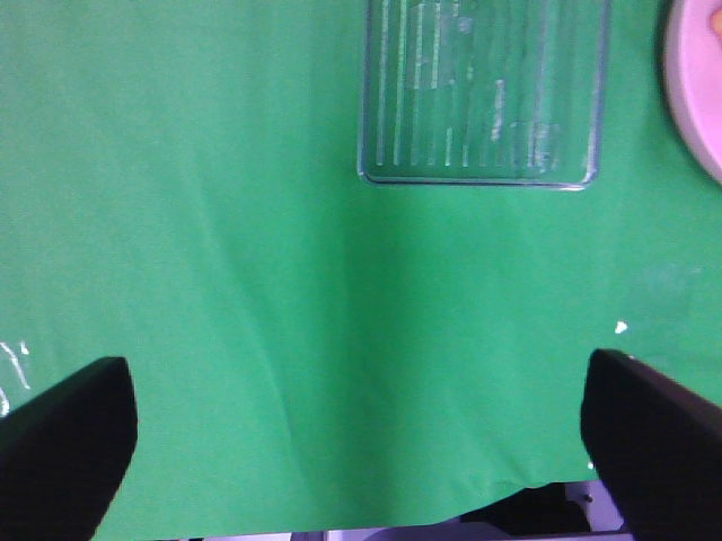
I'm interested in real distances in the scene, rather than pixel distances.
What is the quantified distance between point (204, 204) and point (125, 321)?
0.085 m

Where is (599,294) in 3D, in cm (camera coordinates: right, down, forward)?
(16.2, 3.3, 37.6)

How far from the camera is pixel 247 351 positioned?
1.139ft

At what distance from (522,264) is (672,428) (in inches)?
11.14

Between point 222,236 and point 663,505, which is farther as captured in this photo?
point 222,236

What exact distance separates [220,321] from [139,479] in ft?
0.347

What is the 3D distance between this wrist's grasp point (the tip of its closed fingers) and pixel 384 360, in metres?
0.242

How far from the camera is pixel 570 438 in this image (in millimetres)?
376

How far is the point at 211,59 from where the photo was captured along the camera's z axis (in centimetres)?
33.8

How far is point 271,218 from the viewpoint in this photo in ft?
1.137

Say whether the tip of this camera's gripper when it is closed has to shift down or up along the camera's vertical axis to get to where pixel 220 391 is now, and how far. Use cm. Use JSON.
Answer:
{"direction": "down", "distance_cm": 5.9}

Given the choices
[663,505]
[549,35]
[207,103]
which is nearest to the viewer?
[663,505]

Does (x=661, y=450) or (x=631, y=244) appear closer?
(x=661, y=450)

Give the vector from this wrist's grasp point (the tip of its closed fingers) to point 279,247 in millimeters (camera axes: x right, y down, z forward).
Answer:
(-50, -30, 227)

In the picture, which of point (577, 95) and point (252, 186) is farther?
point (577, 95)

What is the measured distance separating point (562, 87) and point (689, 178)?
109mm

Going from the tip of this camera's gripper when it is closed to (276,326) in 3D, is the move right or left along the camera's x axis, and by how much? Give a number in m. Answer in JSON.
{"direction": "left", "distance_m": 0.051}

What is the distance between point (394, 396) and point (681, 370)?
200 mm

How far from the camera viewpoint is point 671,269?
38.2 centimetres

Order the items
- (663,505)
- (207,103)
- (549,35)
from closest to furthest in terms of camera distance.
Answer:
(663,505), (207,103), (549,35)

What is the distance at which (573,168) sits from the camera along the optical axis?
370 millimetres

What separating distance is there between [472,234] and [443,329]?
0.065 meters

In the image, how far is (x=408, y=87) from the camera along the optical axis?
0.353 m

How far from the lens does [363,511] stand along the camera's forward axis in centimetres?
35.8

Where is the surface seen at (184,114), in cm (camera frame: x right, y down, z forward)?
(-10.5, -7.9, 33.8)

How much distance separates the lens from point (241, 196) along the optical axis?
0.344 metres

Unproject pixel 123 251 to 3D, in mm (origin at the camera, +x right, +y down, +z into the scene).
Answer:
(-141, 4, 336)
